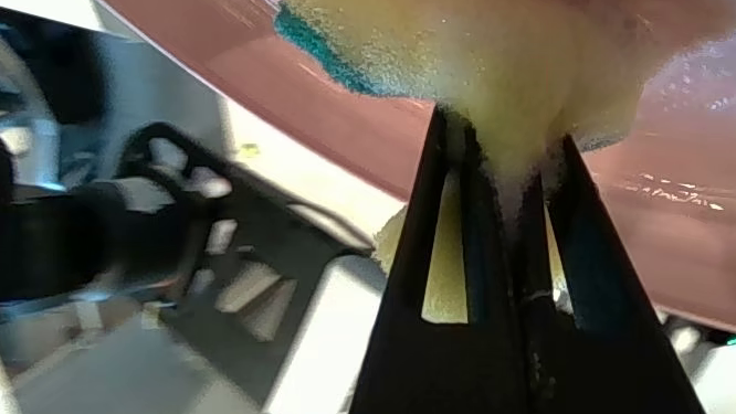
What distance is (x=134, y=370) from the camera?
2159 millimetres

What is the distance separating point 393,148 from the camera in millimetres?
189

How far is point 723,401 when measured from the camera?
1317 mm

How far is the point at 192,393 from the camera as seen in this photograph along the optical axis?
81.92 inches

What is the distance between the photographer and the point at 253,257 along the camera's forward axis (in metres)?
0.571

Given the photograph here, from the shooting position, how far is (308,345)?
54.6 centimetres

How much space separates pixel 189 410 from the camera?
6.735 feet

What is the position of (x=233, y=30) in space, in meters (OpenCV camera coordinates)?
(-0.033, -0.044, 0.178)

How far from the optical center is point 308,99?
7.35 inches

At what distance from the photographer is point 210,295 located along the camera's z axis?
1.974ft

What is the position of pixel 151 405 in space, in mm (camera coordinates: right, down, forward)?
(-588, 535, 2076)

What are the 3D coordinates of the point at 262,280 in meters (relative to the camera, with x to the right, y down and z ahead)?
(-0.081, 0.055, 0.570)
